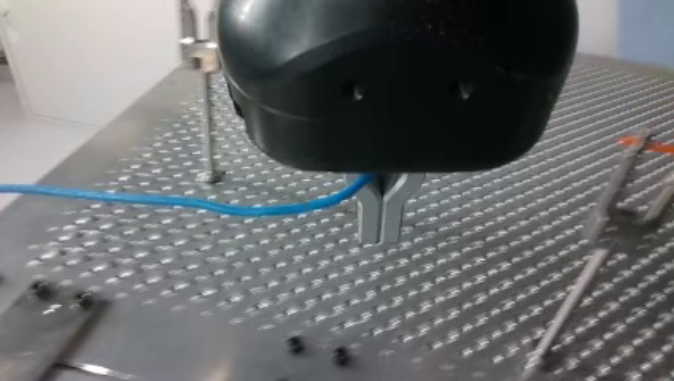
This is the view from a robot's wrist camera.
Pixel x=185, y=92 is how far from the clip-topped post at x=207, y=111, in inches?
7.3 inches
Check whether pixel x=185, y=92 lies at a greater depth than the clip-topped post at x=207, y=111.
yes
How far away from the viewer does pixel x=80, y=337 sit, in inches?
11.8 inches
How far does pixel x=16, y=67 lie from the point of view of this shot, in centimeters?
160.3 centimeters
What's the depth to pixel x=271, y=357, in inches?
11.9 inches
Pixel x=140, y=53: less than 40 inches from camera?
no
